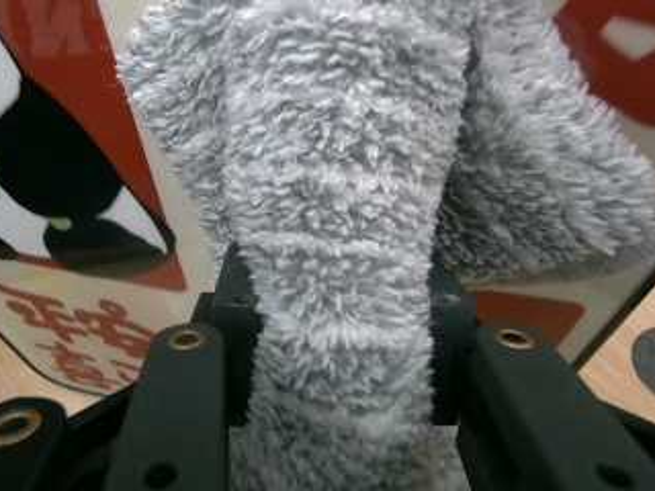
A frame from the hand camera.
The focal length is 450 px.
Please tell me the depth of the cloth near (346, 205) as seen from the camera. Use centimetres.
7.2
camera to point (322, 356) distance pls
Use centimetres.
7.0
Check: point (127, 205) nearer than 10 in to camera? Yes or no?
Yes.
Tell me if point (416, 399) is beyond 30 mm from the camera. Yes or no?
Yes.
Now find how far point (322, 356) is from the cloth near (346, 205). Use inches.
1.0
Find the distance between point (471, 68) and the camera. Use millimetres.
81
